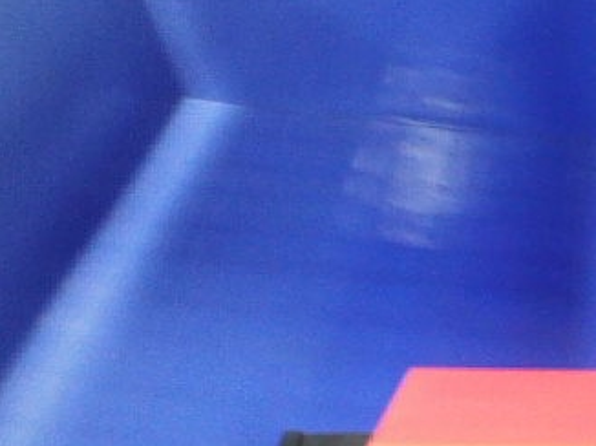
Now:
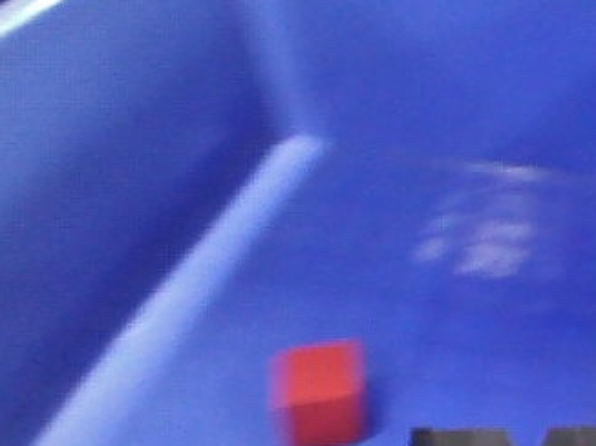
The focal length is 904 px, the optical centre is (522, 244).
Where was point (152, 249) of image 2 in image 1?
[64, 234]
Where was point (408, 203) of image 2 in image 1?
[322, 167]
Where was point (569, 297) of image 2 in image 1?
[483, 258]
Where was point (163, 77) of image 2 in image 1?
[56, 59]
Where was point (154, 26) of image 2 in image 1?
[41, 8]
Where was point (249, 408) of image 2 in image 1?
[174, 393]
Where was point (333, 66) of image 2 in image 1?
[235, 28]
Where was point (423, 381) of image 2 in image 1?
[344, 354]
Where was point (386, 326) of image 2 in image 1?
[305, 299]
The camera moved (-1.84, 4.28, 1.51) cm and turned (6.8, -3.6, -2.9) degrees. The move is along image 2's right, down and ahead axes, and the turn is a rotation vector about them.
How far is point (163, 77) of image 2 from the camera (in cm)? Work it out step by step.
In image 1: (56, 59)
Lens distortion: small
Without the rotation = (56, 59) rotated by (-6.8, 3.6, 2.9) degrees = (140, 152)
Disparity in y = 152 - 77 = 75 px
Pixels from centre = 152 - 244 = -92 px
Depth = (focal length · move down - pixels from centre · move ahead) / disparity = (904 · 4.28 - (-92) · 1.51) / 75 = (3869.12 - (-138.92)) / 75 = 4008.04 / 75 = 53.4 cm
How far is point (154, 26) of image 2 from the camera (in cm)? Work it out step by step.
In image 1: (41, 8)
Lens distortion: small
Without the rotation = (41, 8) rotated by (-6.8, 3.6, 2.9) degrees = (131, 104)
Disparity in y = 104 - 26 = 78 px
Pixels from centre = 104 - 244 = -140 px
Depth = (focal length · move down - pixels from centre · move ahead) / disparity = (904 · 4.28 - (-140) · 1.51) / 78 = (3869.12 - (-211.4)) / 78 = 4080.52 / 78 = 52.3 cm
